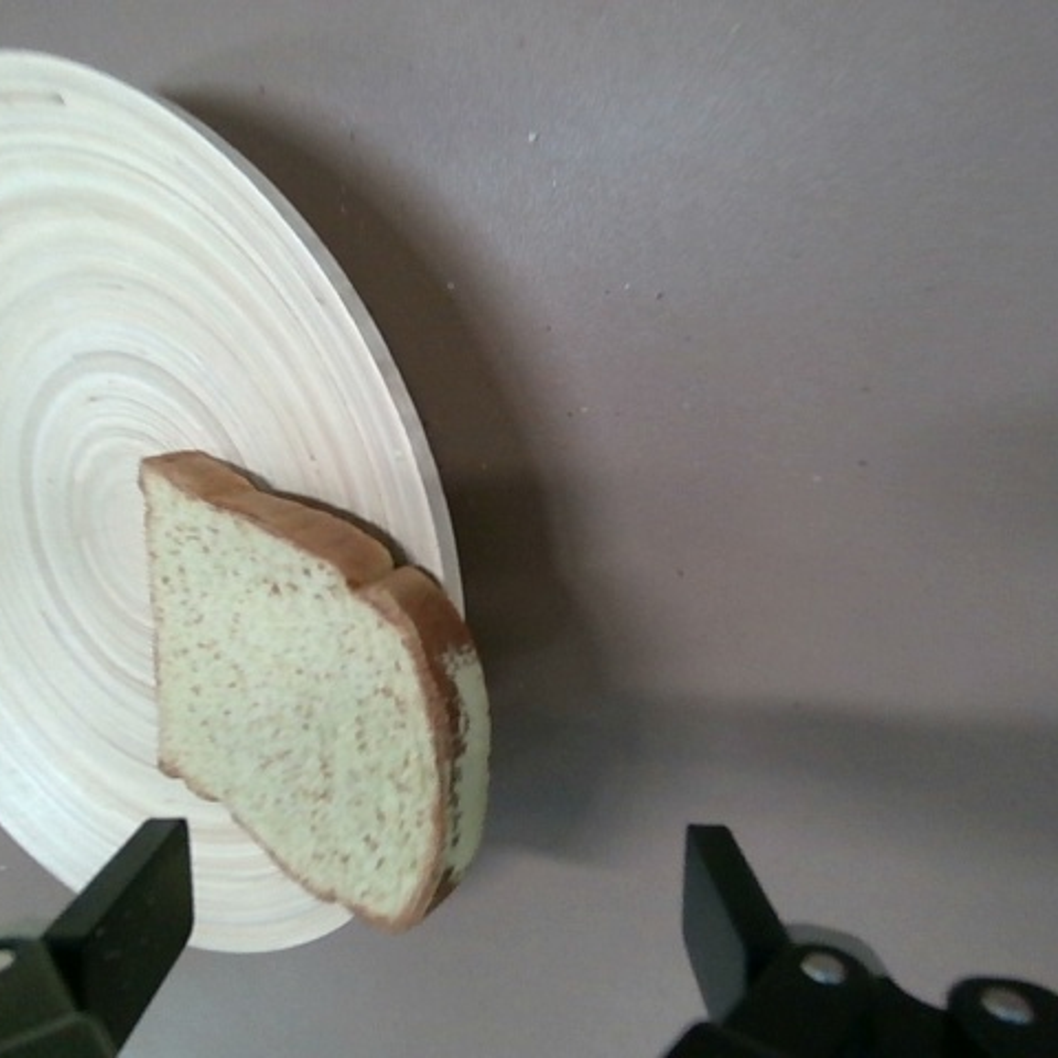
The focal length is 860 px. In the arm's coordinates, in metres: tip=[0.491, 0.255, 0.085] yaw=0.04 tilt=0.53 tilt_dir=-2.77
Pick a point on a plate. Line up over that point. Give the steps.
Plate: pixel (62, 292)
Where the gripper would land: (619, 663)
Error right in the image ≈ -0.198 m
Error up in the image ≈ 0.103 m
Image right, in the arm's axes = (cos(yaw), sin(yaw)) = (cos(0.04), sin(0.04)) = (0.999, 0.040)
Image up, in the arm's axes = (-sin(yaw), cos(yaw)) = (-0.040, 0.999)
Move = error right * image right + error up * image up = -0.198 * (0.999, 0.040) + 0.103 * (-0.040, 0.999) = (-0.202, 0.095) m
New position = tip + move = (0.491, 0.255) + (-0.202, 0.095) = (0.289, 0.350) m
Distance to move = sqrt((-0.202)^2 + 0.095^2) = 0.223 m
Lined up already (within 0.02 m)? 0.223 >= 0.02, so no
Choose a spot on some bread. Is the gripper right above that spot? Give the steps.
Bread: pixel (322, 693)
Where the gripper would land: (619, 663)
Error right in the image ≈ -0.066 m
Error up in the image ≈ -0.002 m
Image right, in the arm's axes = (cos(yaw), sin(yaw)) = (cos(0.04), sin(0.04)) = (0.999, 0.040)
Image up, in the arm's axes = (-sin(yaw), cos(yaw)) = (-0.040, 0.999)
Move = error right * image right + error up * image up = -0.066 * (0.999, 0.040) + (-0.002) * (-0.040, 0.999) = (-0.066, -0.005) m
New position = tip + move = (0.491, 0.255) + (-0.066, -0.005) = (0.425, 0.250) m
Distance to move = sqrt((-0.066)^2 + (-0.005)^2) = 0.066 m
Lined up (within 0.02 m)? 0.066 >= 0.02, so no
